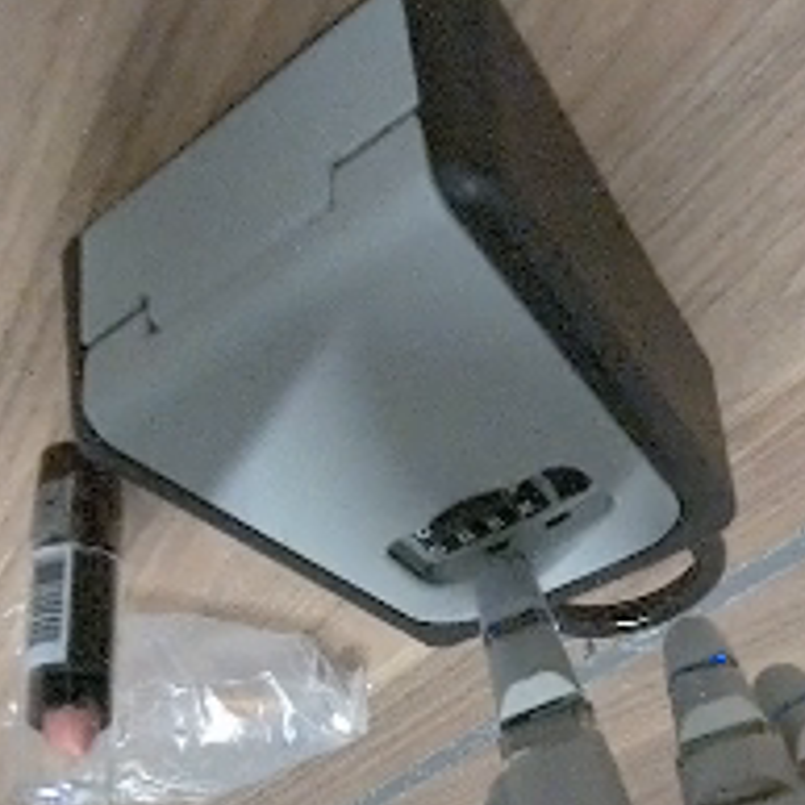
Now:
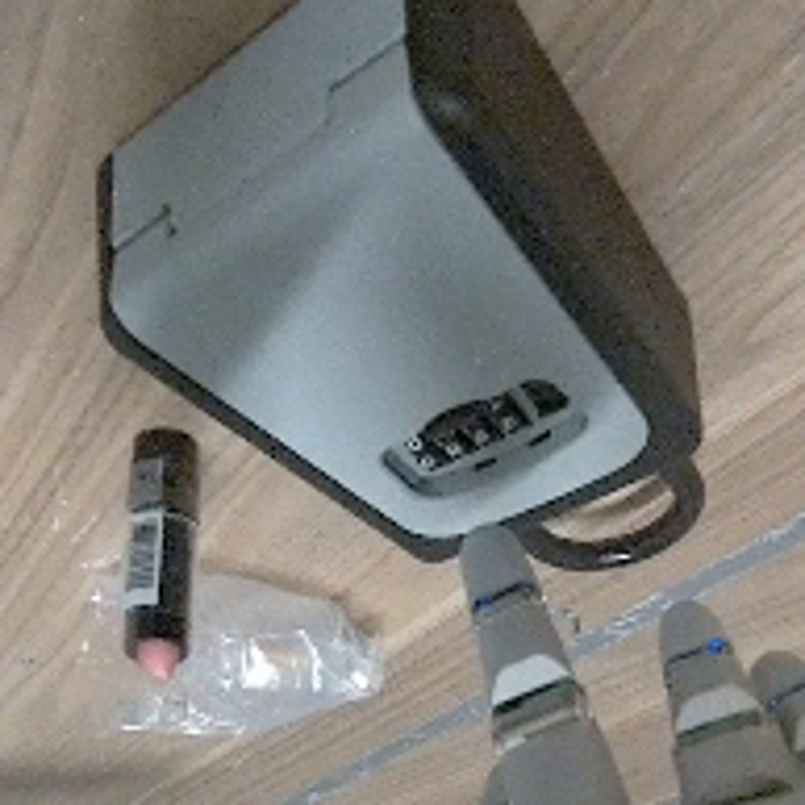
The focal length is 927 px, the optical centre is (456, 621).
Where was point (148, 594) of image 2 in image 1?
[55, 649]
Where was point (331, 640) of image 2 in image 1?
[304, 680]
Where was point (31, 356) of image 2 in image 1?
out of view
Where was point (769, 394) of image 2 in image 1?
out of view
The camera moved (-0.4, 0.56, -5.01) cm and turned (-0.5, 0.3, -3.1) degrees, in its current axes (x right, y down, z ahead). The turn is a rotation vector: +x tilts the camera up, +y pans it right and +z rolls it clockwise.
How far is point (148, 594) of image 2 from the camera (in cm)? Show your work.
Same point in image 1: (55, 649)
Lens distortion: small
Without the rotation = (55, 649) rotated by (0.5, -0.3, 3.1) degrees = (49, 619)
Shift in x = 49 - 148 = -99 px
Pixels from centre = 49 - 456 = -407 px
Depth = (focal length × move right - pixels from centre × move ahead) / shift = (927 × (-0.4) - (-407) × (-5.01)) / (-99) = (-370.8 - 2039.07) / (-99) = -2409.87 / (-99) = 24.3 cm
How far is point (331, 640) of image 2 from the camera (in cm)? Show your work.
Same point in image 1: (304, 680)
Lens distortion: small
Without the rotation = (304, 680) rotated by (0.5, -0.3, 3.1) degrees = (296, 663)
Shift in x = 296 - 331 = -35 px
Pixels from centre = 296 - 456 = -160 px
Depth = (focal length × move right - pixels from centre × move ahead) / shift = (927 × (-0.4) - (-160) × (-5.01)) / (-35) = (-370.8 - 801.6) / (-35) = -1172.4 / (-35) = 33.5 cm
